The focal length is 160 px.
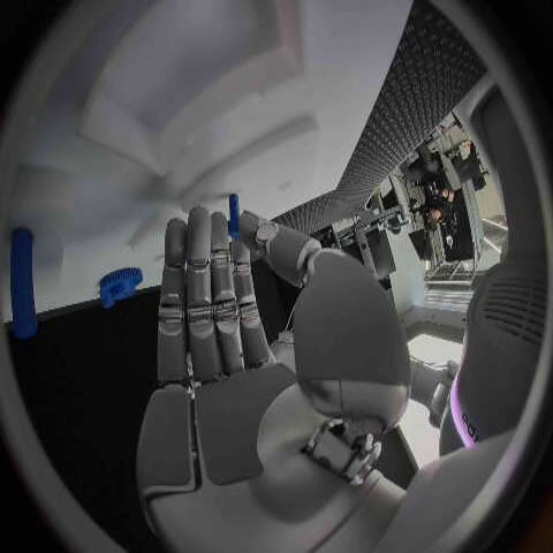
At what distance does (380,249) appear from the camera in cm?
111.6

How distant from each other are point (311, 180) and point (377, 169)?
5.84 inches

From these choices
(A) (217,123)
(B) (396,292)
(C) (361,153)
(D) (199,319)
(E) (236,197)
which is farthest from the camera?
(B) (396,292)

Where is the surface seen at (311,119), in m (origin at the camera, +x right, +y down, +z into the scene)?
(0.025, -0.081, 0.078)

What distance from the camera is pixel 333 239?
120.1 cm

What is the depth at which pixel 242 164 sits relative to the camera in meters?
0.092

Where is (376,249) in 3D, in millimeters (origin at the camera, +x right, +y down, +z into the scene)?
(890, -180, 1144)

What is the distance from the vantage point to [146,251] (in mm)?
139

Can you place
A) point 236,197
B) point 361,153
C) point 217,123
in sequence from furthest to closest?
point 361,153 > point 236,197 > point 217,123

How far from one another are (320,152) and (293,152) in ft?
0.114

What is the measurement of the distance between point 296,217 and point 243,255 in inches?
8.91

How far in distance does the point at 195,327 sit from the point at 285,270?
0.059m

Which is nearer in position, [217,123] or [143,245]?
[217,123]

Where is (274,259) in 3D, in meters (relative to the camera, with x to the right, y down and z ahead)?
(0.001, -0.008, 0.092)

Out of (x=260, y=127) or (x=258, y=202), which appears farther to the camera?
(x=258, y=202)

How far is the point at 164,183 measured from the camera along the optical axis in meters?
0.078

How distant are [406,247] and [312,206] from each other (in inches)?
124.86

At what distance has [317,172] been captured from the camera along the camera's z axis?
0.151 m

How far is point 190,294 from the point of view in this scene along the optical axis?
84 millimetres

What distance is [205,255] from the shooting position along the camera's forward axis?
9.1 centimetres

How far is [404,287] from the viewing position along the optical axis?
2.509 m

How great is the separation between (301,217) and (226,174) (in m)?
0.254

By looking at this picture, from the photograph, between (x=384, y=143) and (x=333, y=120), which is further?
(x=384, y=143)
